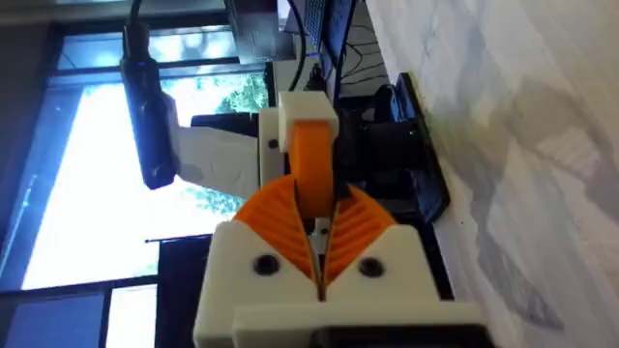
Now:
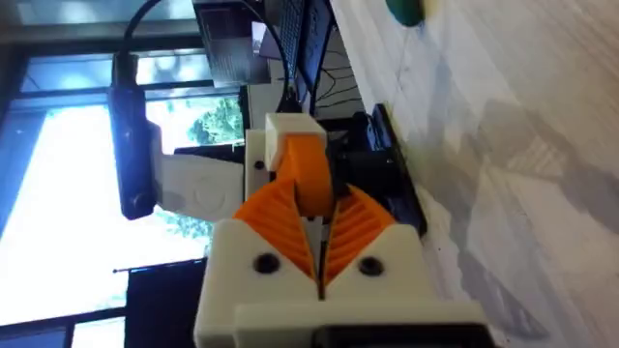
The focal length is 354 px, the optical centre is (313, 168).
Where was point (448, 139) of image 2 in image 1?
[477, 109]
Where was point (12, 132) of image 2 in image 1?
[51, 109]
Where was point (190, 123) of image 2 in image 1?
[218, 101]
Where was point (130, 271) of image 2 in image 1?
[160, 241]
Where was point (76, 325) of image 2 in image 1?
[114, 290]
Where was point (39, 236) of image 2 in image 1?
[77, 207]
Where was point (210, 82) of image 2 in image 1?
[236, 59]
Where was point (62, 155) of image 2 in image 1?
[96, 130]
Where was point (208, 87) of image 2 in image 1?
[234, 64]
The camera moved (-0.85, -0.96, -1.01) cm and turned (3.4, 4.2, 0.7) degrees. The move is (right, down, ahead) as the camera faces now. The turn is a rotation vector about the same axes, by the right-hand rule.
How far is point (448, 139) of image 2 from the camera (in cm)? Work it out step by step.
Same point in image 1: (477, 109)
Lens distortion: small
Without the rotation = (477, 109) rotated by (-3.4, -4.2, -0.7) degrees = (445, 130)
Parallax in y = 130 − 139 = -9 px, too small to triangulate
Depth ≈ 34.0 cm
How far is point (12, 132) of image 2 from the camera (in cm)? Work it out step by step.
Same point in image 1: (51, 109)
Lens distortion: small
Without the rotation = (51, 109) rotated by (-3.4, -4.2, -0.7) degrees = (10, 131)
Parallax in x = 10 − 12 = -2 px, too small to triangulate
Depth ≈ 253.9 cm
